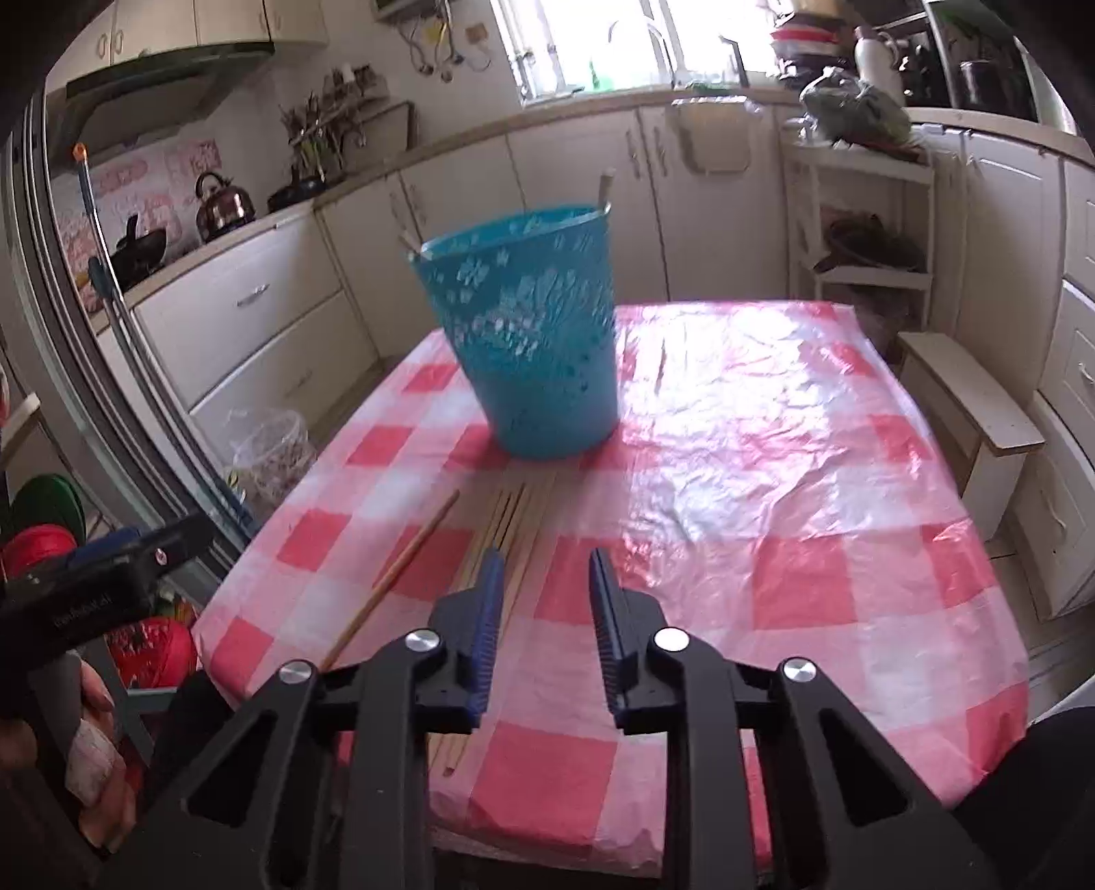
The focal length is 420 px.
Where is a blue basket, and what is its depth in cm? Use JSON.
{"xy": [519, 289], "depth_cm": 21.0}
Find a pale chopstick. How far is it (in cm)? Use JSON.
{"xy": [408, 551], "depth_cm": 25.5}
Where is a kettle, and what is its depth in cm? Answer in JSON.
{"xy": [226, 208], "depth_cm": 94.8}
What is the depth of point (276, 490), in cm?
85.0
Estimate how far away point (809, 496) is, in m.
0.214
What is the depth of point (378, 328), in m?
1.450
